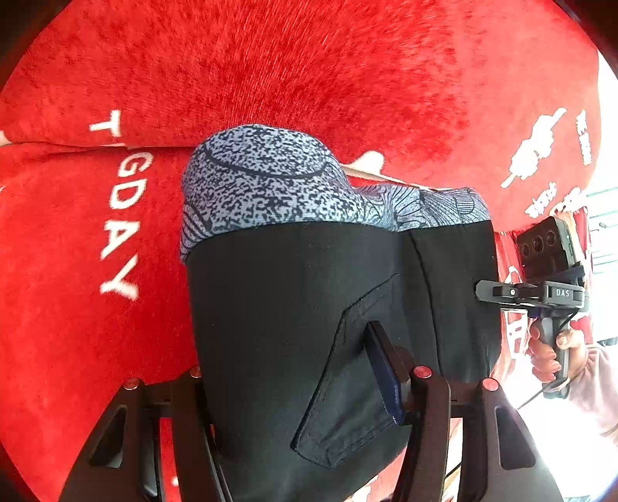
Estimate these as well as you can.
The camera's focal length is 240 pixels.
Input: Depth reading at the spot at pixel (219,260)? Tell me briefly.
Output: It's roughly 3.3 in from the lens.
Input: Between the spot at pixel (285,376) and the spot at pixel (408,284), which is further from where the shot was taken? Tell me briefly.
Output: The spot at pixel (408,284) is the farther one.
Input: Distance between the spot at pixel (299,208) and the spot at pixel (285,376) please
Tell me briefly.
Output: Looks like 2.5 in.
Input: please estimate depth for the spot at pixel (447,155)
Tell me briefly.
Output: Approximately 10.1 in.
